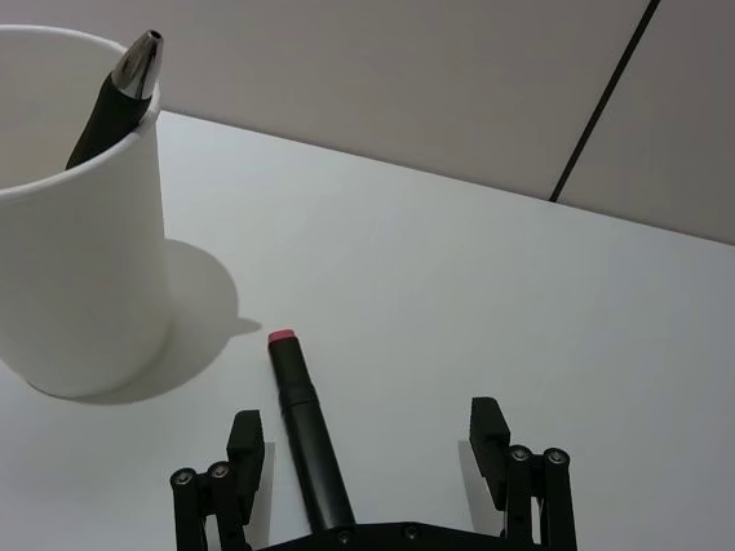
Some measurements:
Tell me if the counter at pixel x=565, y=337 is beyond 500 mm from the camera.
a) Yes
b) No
b
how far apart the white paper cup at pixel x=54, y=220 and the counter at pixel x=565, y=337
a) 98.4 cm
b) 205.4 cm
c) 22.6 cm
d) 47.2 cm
c
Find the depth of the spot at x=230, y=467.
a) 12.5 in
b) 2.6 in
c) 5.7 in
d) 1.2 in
c
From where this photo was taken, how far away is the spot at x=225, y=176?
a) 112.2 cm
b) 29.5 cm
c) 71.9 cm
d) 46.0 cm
b
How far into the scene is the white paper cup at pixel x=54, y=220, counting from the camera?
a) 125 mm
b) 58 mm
a
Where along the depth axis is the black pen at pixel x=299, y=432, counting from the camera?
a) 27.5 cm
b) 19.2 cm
b
